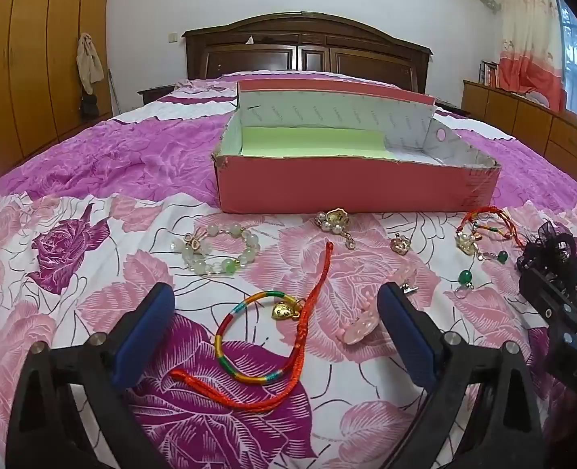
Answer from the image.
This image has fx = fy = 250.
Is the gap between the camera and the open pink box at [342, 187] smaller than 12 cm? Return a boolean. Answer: False
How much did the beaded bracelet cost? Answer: The photo can't show that.
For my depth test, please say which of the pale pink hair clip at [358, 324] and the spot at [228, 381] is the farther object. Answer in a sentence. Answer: The pale pink hair clip at [358, 324] lies farther out.
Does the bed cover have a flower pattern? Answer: Yes, it does.
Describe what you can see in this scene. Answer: Several bracelets, earrings and other small trinkets are spread out on a bed with a floral cover, in front of an open box. A dark wooden headboard and wooden cabinets are in the background. Dark gripper fingers reach in from the bottom of the picture.
